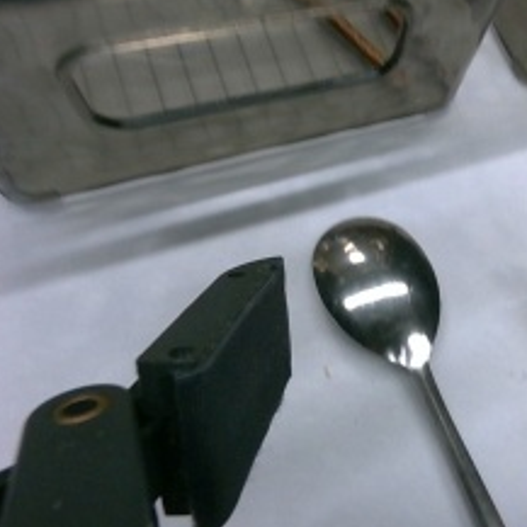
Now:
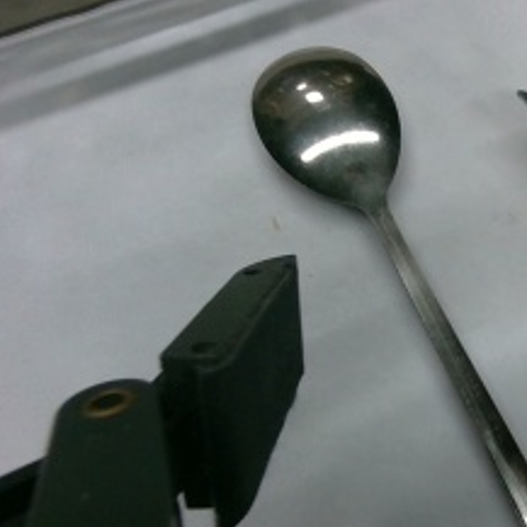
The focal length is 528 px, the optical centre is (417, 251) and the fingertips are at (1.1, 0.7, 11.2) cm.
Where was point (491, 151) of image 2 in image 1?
[508, 316]
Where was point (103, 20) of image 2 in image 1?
[184, 179]
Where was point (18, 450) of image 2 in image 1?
out of view
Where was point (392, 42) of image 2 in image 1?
[429, 217]
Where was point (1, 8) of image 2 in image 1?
[94, 164]
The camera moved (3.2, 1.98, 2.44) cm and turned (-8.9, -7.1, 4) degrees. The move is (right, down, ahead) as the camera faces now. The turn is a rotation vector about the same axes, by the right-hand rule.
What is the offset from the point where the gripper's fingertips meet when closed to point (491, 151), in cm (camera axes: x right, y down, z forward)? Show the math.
In image 1: (508, 316)
Lens distortion: small
With the camera's turn undone = (508, 316) rotated by (8.9, 7.1, -4) degrees = (578, 225)
Disparity in x = 578 − 491 = 87 px
Pixels from centre = 578 − 417 = 161 px
Depth = (focal length × move right − pixels from centre × move ahead) ÷ disparity = (528 × 3.2 − 161 × 2.44) ÷ 87 = (1689.6 − 392.84) ÷ 87 = 1296.76 ÷ 87 = 14.9 cm
Right of the camera = (x − centre x) × depth ÷ focal length = (491 − 417) × 14.9 ÷ 528 = 2.1 cm
Down from the camera = (y − centre y) × depth ÷ focal length = (151 − 251) × 14.9 ÷ 528 = -2.8 cm
Offset = (right, down, depth) − fingertips = (2.1, -2.8, 14.9) − (1.1, 0.7, 11.2) = (1.0, -3.5, 3.7) cm
Between the fingers? no
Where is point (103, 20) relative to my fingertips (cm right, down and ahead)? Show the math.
In image 1: (184, 179)
Lens distortion: small
With the camera's turn undone = (184, 179) rotated by (8.9, 7.1, -4) degrees = (246, 113)
Disparity in x = 246 − 103 = 143 px
Pixels from centre = 246 − 417 = -171 px
Depth = (focal length × move right − pixels from centre × move ahead) ÷ disparity = (528 × 3.2 − (-171) × 2.44) ÷ 143 = (1689.6 − (-417.24)) ÷ 143 = 2106.84 ÷ 143 = 14.7 cm
Right of the camera ≈ -8.8 cm
Down from the camera ≈ -6.6 cm
Offset = (right, down, depth) − fingertips = (-8.8, -6.6, 14.7) − (1.1, 0.7, 11.2) = (-9.9, -7.3, 3.5) cm
Between the fingers? no
